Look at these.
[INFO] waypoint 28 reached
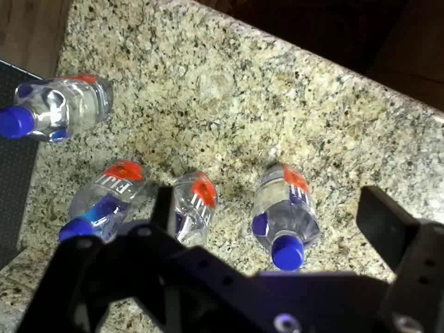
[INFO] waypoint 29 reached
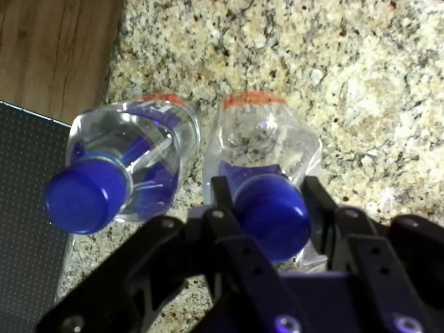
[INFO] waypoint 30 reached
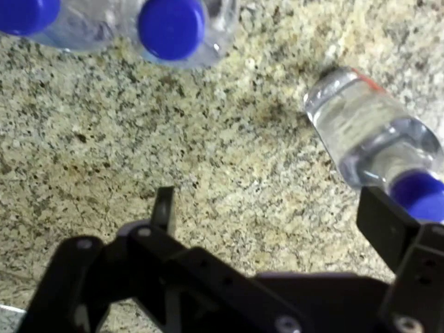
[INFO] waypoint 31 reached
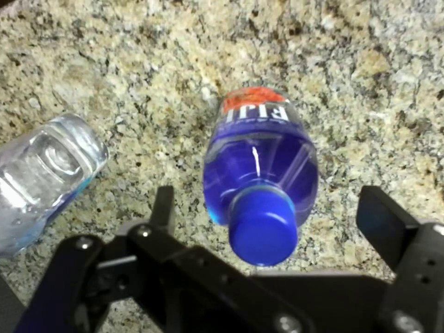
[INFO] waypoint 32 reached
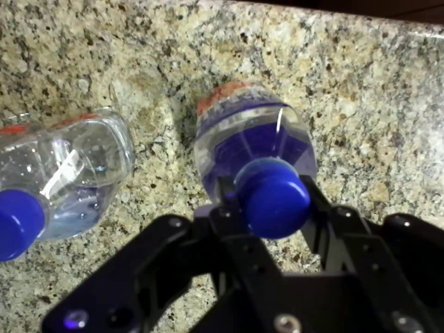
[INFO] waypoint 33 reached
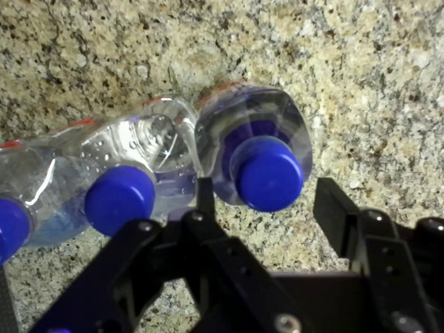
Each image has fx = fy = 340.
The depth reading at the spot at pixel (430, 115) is 32.3 cm.
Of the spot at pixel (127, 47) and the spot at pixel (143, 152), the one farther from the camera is the spot at pixel (127, 47).
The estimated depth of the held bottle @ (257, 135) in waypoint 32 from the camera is 18.0 cm.
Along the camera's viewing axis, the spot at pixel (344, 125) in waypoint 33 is 32.3 cm out.
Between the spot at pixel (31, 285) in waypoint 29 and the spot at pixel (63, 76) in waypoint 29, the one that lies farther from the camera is the spot at pixel (31, 285) in waypoint 29.
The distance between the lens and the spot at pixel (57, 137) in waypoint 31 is 26.5 cm.
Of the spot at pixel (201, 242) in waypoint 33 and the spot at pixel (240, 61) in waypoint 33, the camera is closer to the spot at pixel (201, 242) in waypoint 33.
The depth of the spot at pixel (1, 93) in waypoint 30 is 34.4 cm.
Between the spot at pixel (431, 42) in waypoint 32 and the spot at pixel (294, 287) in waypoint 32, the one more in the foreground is the spot at pixel (294, 287) in waypoint 32.
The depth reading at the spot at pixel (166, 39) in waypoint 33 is 29.6 cm.
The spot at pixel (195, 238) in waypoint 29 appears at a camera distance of 12.0 cm.
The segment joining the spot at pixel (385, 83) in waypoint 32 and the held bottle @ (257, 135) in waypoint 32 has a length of 20.1 cm.
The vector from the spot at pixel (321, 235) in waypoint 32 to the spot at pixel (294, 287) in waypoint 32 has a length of 5.0 cm.
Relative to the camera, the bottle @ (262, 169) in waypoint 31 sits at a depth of 17.0 cm.
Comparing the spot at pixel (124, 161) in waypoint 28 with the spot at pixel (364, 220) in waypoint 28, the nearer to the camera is the spot at pixel (364, 220) in waypoint 28.
